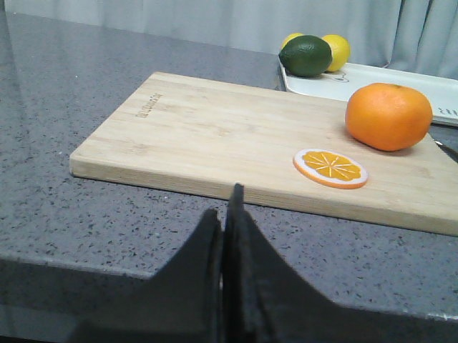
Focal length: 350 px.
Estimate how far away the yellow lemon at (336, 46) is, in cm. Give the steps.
True size ≈ 5.9 cm
Edge pixels: (334, 34), (340, 68)
Apparent size = √((340 − 334)² + (68 − 34)²) = 35 px
Depth = focal length × true size / apparent size = 350 × 5.9 / 35 = 59.0 cm
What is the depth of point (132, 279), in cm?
18.5
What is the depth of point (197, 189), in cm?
25.1
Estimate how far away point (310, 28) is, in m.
0.727
